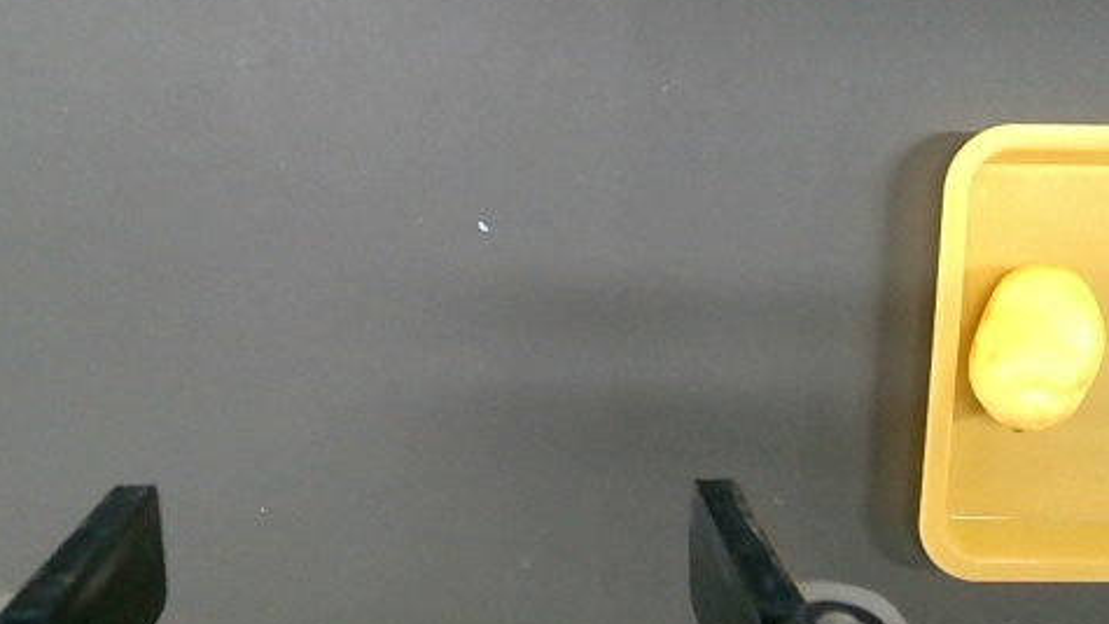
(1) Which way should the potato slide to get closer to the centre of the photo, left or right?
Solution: left
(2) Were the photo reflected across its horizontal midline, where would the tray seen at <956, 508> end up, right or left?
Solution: right
